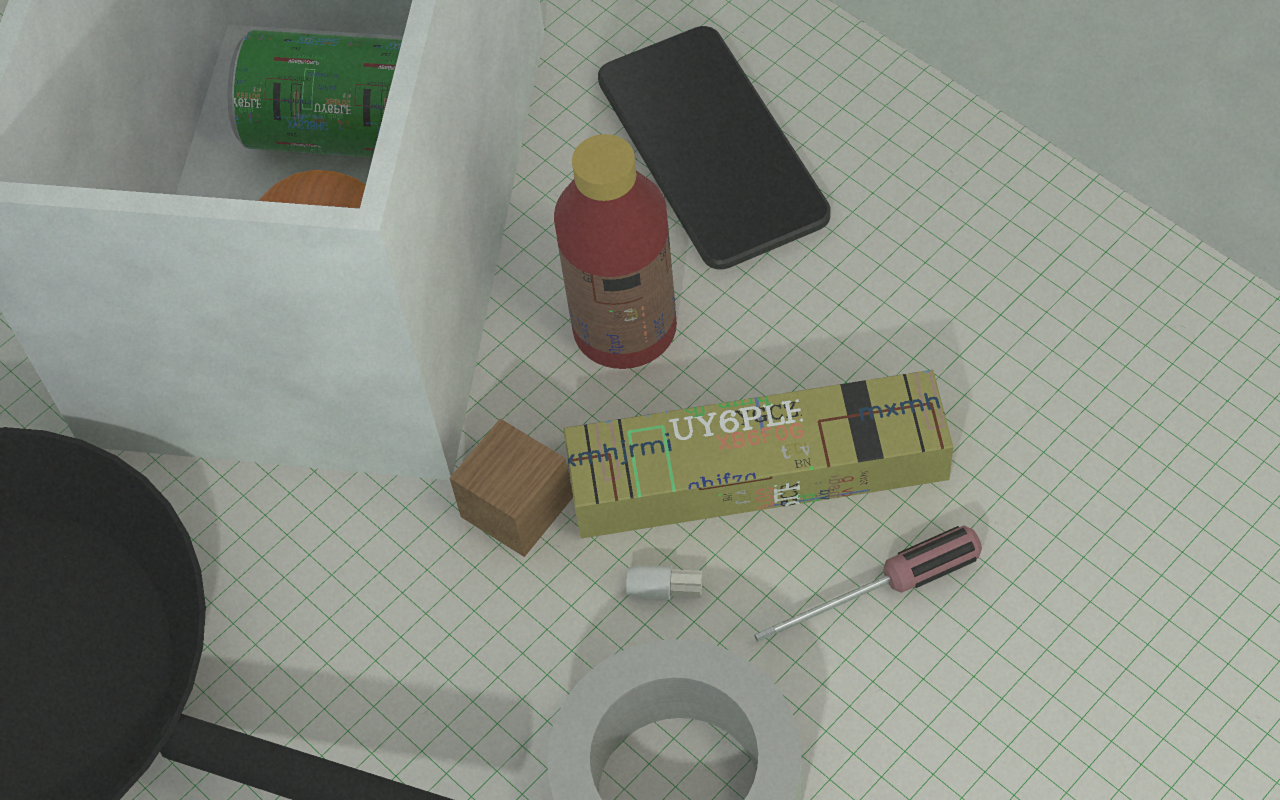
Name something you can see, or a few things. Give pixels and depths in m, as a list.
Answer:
- can (310, 91): 1.144 m
- phone (713, 147): 1.176 m

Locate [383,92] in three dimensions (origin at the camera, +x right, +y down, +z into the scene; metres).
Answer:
(-0.138, -0.166, 1.139)

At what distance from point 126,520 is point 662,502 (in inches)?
10.66

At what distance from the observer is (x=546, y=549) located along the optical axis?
1.062m

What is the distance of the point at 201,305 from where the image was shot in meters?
0.970

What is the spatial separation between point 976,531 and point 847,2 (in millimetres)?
1314

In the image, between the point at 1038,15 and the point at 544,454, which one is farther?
the point at 1038,15

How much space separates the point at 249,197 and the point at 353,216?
0.986 ft

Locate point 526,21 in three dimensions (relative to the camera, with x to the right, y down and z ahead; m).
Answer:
(-0.063, -0.211, 1.179)

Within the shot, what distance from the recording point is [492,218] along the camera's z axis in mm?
1132

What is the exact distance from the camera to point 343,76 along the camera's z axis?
1.143 metres

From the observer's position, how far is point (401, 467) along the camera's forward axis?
1081 mm

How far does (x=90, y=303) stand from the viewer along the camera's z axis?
98.3cm

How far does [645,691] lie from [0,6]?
0.616 m

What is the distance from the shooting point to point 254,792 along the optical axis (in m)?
1.005

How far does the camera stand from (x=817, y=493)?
1058 millimetres

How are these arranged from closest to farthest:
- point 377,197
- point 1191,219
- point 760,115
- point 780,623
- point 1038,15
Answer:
point 377,197 → point 780,623 → point 760,115 → point 1191,219 → point 1038,15
